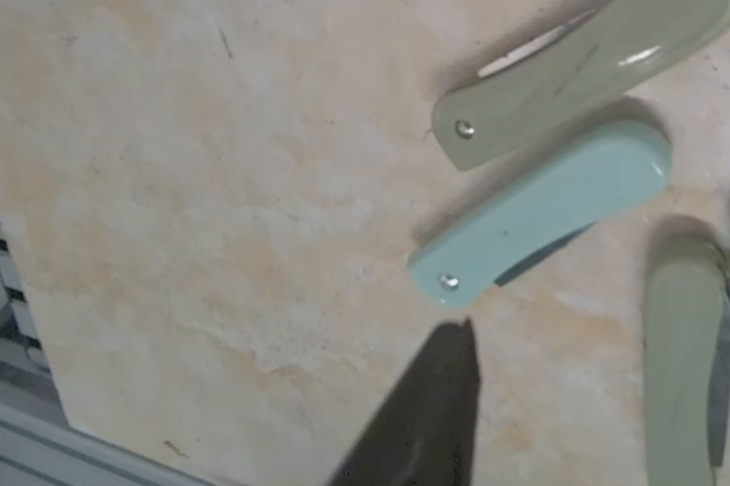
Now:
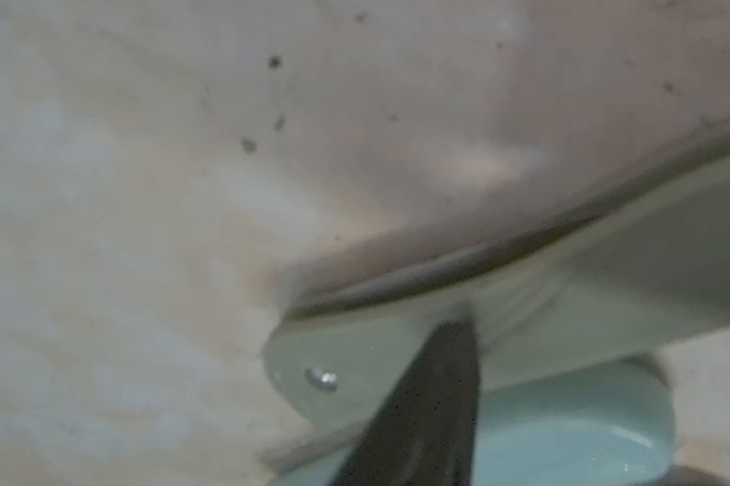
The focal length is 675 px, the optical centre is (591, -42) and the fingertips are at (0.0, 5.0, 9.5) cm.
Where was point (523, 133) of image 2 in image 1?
out of view
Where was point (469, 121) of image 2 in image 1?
out of view
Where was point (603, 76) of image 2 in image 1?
out of view
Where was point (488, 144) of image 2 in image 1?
out of view
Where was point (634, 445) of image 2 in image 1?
[647, 164]
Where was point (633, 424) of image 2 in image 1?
[645, 155]
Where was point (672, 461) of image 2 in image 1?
[675, 208]
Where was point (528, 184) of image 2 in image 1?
out of view
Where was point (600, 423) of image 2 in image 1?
[623, 144]
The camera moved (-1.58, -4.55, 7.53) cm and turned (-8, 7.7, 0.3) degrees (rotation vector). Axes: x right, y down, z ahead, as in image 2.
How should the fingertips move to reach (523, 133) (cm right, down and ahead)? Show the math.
In image 1: out of view, so can't triangulate
Depth ≈ 9.2 cm
Right of the camera ≈ -0.9 cm
Down from the camera ≈ 2.2 cm
Offset = (right, down, depth) − fingertips = (-0.9, 2.2, 9.2) − (0.0, 5.0, 9.5) = (-0.9, -2.8, -0.3) cm
Between the fingers? no
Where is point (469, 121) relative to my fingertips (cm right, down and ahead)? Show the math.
In image 1: out of view, so can't triangulate
Depth ≈ 9.2 cm
Right of the camera = (x − centre x) × depth ÷ focal length = (469 − 591) × 9.2 ÷ 675 = -1.7 cm
Down from the camera = (y − centre y) × depth ÷ focal length = (121 − (-42)) × 9.2 ÷ 675 = 2.2 cm
Offset = (right, down, depth) − fingertips = (-1.7, 2.2, 9.2) − (0.0, 5.0, 9.5) = (-1.7, -2.8, -0.3) cm
Between the fingers? no
